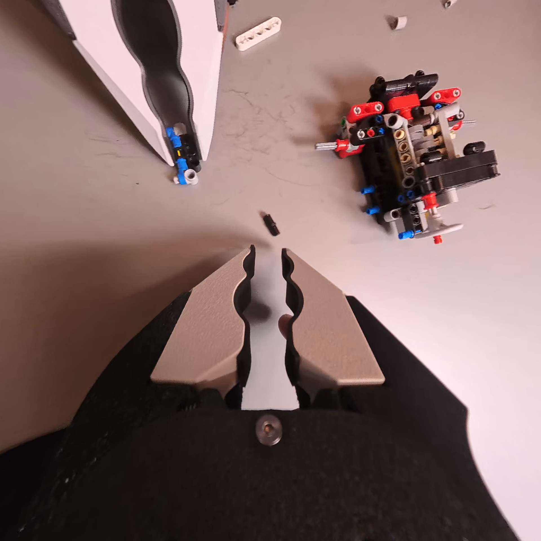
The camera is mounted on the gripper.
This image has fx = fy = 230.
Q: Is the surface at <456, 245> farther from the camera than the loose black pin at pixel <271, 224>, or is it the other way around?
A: The surface at <456, 245>
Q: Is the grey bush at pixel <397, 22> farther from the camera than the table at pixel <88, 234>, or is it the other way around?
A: The grey bush
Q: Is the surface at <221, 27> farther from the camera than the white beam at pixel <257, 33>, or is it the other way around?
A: The white beam at pixel <257, 33>
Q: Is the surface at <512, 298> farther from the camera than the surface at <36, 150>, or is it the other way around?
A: The surface at <512, 298>
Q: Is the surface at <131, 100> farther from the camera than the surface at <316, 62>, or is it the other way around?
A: The surface at <316, 62>
